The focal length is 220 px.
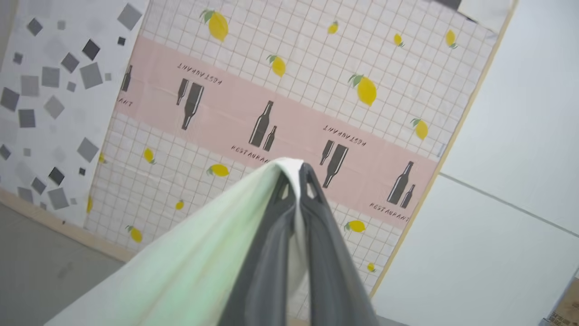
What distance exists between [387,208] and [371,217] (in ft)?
0.231

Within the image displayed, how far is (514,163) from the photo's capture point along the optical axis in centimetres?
99.9

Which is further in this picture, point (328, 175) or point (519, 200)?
point (519, 200)

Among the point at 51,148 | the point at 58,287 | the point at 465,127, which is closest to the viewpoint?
the point at 58,287

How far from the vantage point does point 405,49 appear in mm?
766

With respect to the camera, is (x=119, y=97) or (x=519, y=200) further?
(x=519, y=200)

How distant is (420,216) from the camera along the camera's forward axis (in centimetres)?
103.1

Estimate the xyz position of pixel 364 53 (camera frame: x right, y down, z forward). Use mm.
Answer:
(261, -352, 767)

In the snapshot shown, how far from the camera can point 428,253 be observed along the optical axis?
3.492ft

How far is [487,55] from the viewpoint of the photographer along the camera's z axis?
2.532 ft

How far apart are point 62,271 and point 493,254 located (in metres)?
1.891

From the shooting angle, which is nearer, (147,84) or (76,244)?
(147,84)

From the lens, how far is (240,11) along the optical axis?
0.740 meters

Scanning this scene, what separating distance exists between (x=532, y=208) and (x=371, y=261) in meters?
0.900

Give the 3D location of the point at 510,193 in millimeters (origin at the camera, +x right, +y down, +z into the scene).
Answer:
(1067, 189, 1022)

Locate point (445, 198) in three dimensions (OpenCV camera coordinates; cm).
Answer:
(73.5, 21.1, 102.5)

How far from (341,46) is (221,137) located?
1.748 feet

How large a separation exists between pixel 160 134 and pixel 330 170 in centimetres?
64.2

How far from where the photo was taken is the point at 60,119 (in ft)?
2.590

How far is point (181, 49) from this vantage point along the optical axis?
756 mm

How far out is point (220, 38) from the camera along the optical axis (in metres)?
0.753

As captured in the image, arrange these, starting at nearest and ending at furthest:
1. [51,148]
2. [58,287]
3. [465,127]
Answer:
[58,287], [51,148], [465,127]

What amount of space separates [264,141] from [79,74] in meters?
0.713
